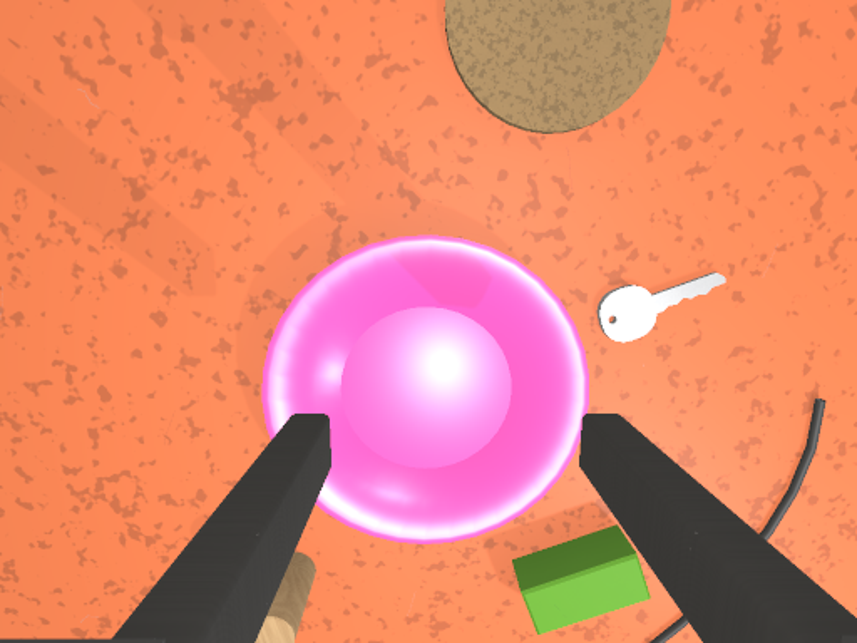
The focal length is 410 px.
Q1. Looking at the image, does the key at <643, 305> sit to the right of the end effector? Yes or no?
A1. yes

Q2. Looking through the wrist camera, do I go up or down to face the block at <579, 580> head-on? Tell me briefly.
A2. Down in the wrist-cam view.

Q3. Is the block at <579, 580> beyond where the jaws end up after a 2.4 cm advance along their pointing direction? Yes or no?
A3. yes

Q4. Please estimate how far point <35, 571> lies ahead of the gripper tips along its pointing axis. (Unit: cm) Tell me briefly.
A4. Something like 6.1 cm.

